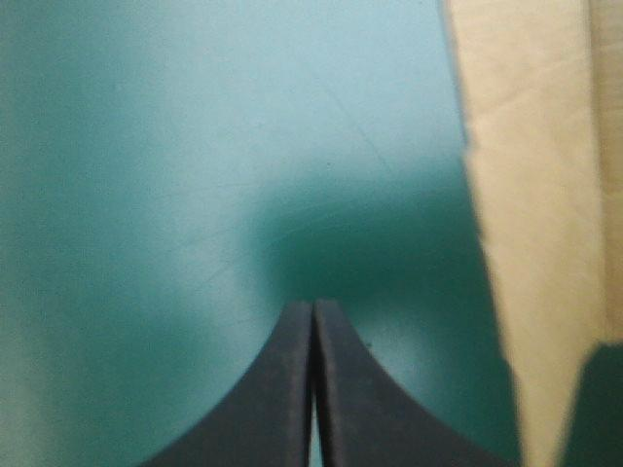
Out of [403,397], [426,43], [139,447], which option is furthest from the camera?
[426,43]

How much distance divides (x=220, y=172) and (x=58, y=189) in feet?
0.294

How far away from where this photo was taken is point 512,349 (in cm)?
32.7

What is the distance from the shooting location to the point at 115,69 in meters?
0.293

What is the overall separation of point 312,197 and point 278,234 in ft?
0.113

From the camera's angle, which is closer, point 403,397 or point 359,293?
point 403,397

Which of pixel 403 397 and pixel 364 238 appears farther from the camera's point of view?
pixel 364 238

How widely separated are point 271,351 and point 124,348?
7.88 inches

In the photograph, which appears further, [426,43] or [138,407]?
[426,43]

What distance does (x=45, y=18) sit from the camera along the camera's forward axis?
0.944ft

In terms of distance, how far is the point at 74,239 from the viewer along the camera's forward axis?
267 millimetres

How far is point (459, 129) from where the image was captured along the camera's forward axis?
35.2 cm

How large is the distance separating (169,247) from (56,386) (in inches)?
3.53

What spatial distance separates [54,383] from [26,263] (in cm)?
6.5

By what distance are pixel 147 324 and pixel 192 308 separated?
0.99 inches

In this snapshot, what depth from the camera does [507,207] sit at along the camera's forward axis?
1.140 feet

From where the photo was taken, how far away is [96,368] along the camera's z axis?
25.7 centimetres

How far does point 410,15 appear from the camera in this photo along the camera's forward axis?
361 millimetres

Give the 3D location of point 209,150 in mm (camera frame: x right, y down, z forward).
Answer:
(-61, -37, 299)

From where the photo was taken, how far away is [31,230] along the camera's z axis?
26.2cm

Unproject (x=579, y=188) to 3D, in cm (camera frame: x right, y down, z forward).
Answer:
(20.4, -1.6, 36.5)

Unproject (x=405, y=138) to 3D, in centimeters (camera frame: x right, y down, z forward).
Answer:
(6.9, -5.0, 33.9)

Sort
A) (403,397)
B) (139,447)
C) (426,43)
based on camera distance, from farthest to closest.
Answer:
1. (426,43)
2. (139,447)
3. (403,397)
